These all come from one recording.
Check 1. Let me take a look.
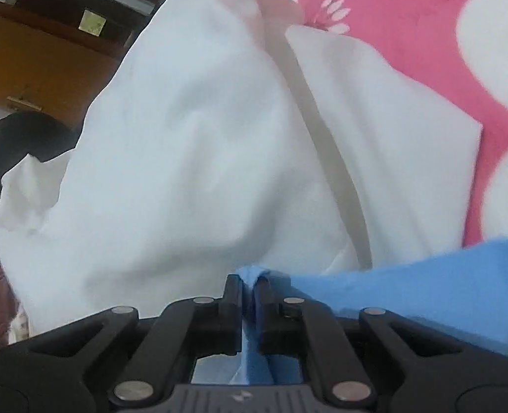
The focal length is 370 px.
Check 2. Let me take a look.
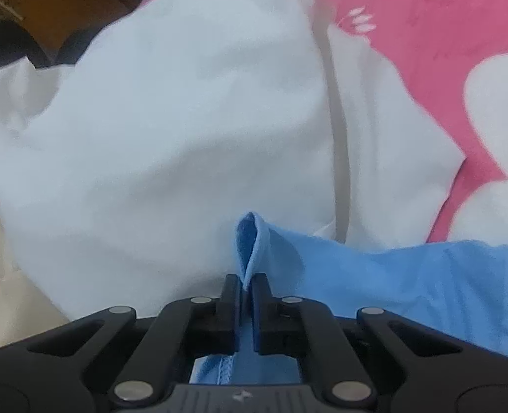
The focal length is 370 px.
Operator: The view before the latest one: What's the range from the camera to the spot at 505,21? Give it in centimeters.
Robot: The spot at 505,21 has a depth from the camera of 15 centimeters.
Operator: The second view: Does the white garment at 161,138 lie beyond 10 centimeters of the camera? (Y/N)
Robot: Y
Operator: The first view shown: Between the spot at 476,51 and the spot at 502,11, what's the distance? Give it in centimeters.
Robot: distance from the spot at 476,51 to the spot at 502,11 is roughly 3 centimeters
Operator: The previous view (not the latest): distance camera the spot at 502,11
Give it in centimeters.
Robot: In camera coordinates, the spot at 502,11 has a depth of 15 centimeters.
